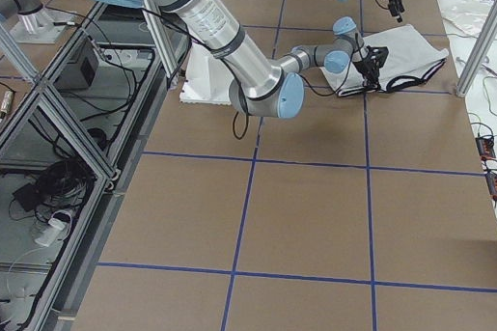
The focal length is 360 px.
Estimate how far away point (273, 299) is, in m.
0.981
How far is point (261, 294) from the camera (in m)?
0.986
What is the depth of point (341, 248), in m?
1.062
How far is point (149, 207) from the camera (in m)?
1.144
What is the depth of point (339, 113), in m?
1.389
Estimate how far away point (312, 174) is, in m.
1.223
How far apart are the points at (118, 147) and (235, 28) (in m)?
1.785
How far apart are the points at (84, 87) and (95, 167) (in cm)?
80.7
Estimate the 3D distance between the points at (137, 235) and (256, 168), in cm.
42.8
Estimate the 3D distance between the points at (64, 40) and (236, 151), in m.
1.124
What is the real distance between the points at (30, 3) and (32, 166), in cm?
95.5
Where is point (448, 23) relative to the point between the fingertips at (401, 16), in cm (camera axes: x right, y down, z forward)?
33.2, -9.5, 30.0
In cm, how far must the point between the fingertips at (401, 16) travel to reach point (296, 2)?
56.5
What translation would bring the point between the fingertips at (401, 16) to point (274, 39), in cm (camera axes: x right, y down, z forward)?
-57.8, 7.8, 6.0
